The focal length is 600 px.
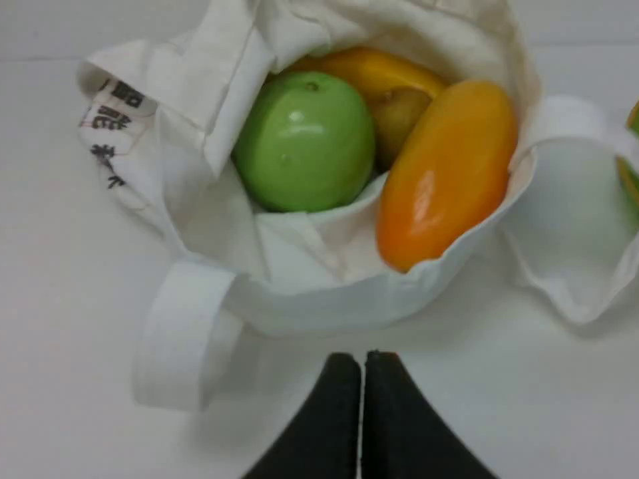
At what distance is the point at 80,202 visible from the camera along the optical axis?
0.359 meters

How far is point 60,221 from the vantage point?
342mm

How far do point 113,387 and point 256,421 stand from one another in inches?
2.60

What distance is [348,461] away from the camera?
0.078 m

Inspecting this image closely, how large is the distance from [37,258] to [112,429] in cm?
10.8

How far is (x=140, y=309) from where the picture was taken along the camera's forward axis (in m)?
0.313

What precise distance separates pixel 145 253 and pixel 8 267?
0.067 meters

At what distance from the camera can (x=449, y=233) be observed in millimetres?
252

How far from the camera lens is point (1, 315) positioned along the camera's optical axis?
284 mm

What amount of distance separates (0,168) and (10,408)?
0.163m

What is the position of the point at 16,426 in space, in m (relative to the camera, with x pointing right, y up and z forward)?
(-0.121, -0.075, 0.248)

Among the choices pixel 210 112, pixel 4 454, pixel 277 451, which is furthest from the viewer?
pixel 210 112

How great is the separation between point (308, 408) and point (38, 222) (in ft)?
0.949

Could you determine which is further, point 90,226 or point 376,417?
point 90,226

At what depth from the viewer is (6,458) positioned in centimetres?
23.7

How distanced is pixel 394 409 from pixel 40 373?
223 mm

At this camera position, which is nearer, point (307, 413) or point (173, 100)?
point (307, 413)

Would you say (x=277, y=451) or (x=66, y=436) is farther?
(x=66, y=436)

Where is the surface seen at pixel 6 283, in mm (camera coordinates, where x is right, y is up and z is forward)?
(-150, -21, 299)

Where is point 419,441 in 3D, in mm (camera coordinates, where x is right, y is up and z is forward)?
(14, -28, 82)

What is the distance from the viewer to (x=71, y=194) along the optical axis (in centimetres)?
36.2

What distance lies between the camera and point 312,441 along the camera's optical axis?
3.24 inches

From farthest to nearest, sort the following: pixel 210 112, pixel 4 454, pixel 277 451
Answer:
pixel 210 112 > pixel 4 454 > pixel 277 451
